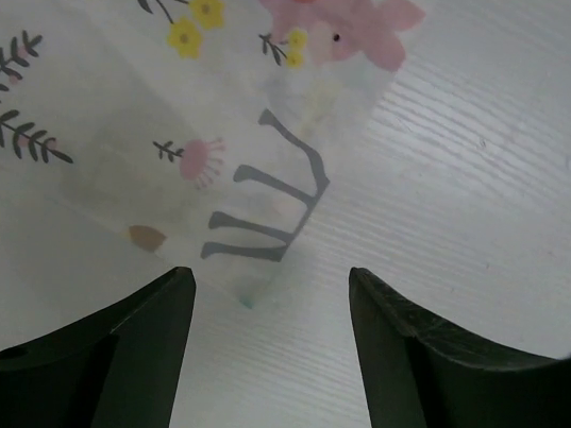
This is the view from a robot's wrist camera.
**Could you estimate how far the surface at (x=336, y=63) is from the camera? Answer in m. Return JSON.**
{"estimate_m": 0.168}

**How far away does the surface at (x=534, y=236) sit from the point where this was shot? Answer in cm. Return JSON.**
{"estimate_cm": 18.7}

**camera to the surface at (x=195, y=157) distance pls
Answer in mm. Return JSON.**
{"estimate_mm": 173}

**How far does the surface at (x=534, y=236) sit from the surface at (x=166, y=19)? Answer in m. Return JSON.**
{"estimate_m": 0.182}

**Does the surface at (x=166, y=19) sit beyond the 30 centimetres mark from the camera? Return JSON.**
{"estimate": false}

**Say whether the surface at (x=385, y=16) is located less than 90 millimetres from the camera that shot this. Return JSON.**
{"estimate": false}

